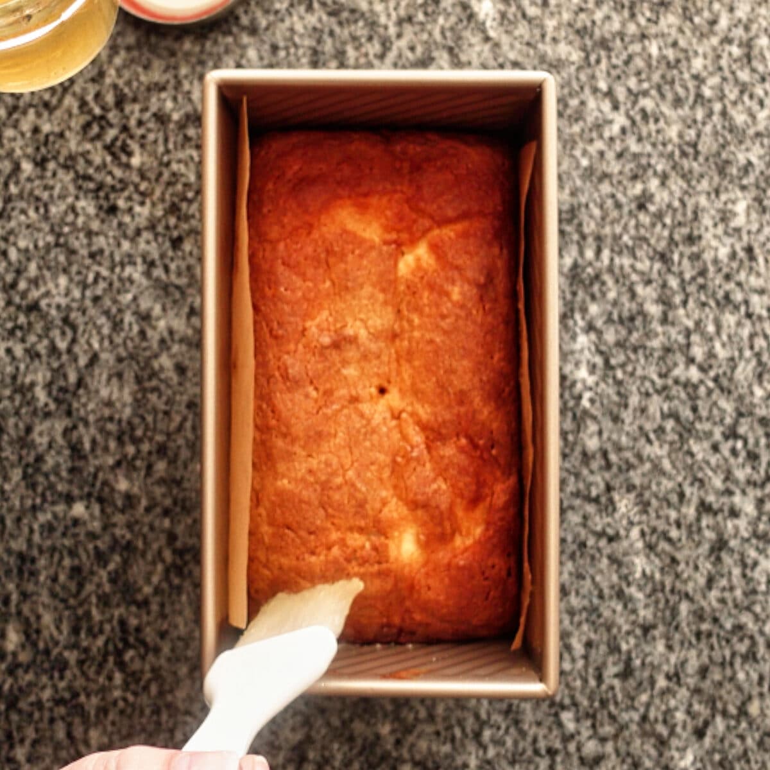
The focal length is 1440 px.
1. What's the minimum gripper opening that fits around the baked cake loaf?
4.2 in
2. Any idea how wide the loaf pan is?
5.6 in
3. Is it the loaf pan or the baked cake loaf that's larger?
the loaf pan
